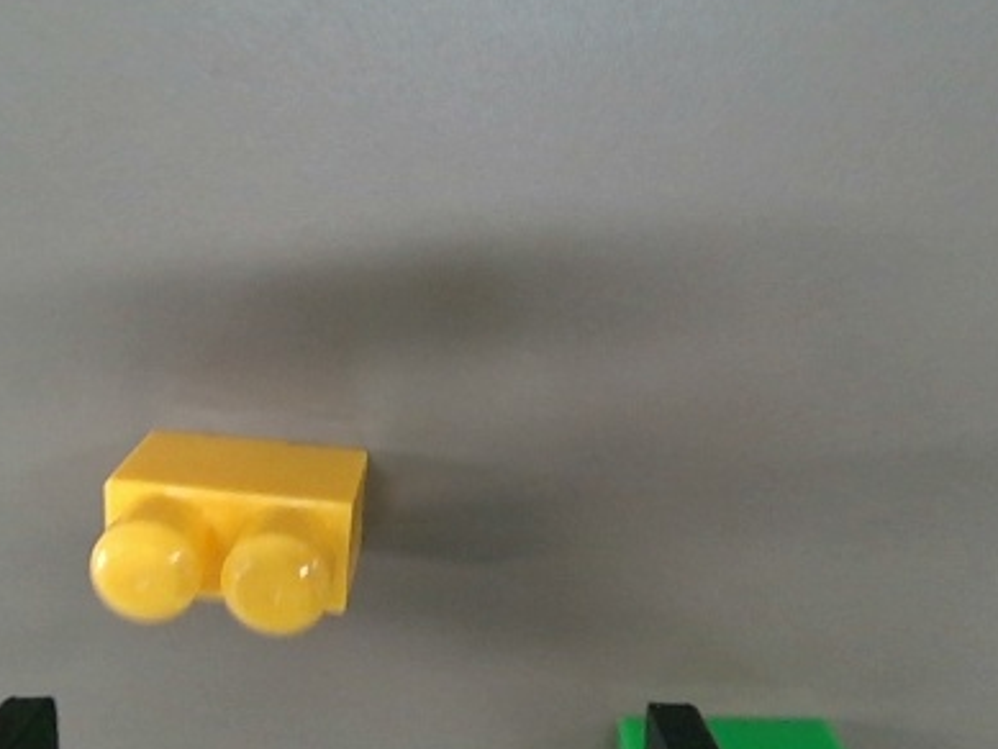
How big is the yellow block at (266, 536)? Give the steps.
Real size ≈ 6.0 cm
Edge pixels: (107, 521), (357, 546)
Size in the image = √((357 - 107)² + (546 - 521)²) = 251 px
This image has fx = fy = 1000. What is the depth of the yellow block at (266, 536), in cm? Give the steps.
Depth = focal length · real size / size in the image = 1000 · 6.0 / 251 = 23.9 cm
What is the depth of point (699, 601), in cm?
28.7
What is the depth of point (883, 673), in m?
0.29
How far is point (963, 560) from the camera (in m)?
0.28
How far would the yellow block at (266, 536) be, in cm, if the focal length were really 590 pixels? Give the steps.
Depth = focal length · real size / size in the image = 590 · 6.0 / 251 = 14.1 cm
